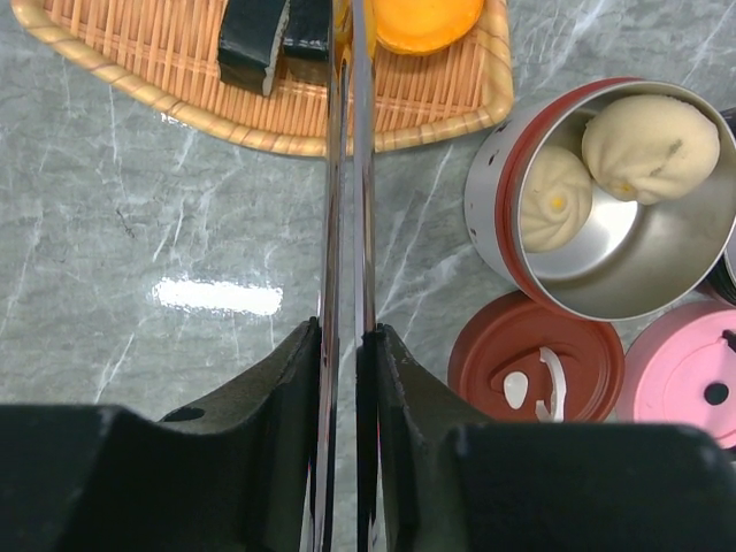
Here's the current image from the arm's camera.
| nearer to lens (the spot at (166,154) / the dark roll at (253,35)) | the dark roll at (253,35) |
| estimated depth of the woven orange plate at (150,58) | 8.7 inches |
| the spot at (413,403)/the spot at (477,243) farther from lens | the spot at (477,243) |
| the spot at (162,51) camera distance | 8.8 inches |
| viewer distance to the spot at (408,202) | 10.7 inches |
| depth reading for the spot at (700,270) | 8.5 inches |
